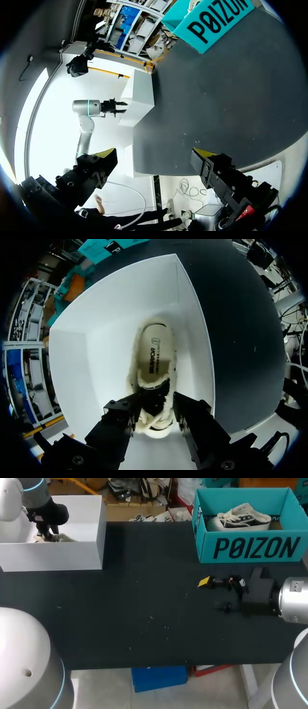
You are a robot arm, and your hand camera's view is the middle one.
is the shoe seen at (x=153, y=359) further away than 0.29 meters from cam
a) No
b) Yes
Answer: a)
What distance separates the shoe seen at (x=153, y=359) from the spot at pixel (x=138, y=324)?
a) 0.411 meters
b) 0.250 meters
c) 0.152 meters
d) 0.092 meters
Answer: d)
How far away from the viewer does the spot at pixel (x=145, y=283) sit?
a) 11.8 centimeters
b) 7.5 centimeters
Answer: a)
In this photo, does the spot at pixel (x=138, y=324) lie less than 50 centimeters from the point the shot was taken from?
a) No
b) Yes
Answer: b)
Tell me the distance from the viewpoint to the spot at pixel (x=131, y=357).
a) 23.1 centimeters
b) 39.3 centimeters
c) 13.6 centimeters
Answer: a)
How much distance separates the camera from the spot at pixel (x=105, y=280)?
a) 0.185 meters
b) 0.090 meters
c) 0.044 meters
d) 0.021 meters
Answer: b)
